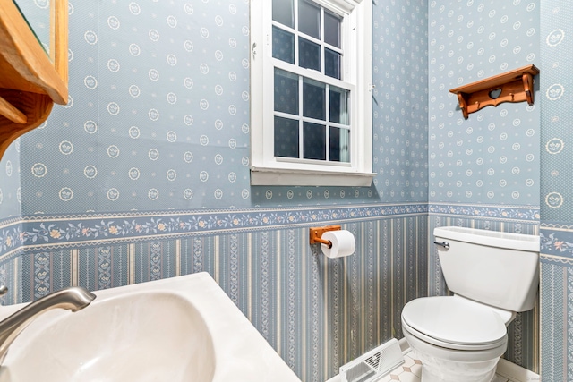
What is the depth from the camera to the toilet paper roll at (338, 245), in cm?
118.9
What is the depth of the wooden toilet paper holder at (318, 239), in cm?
124.5
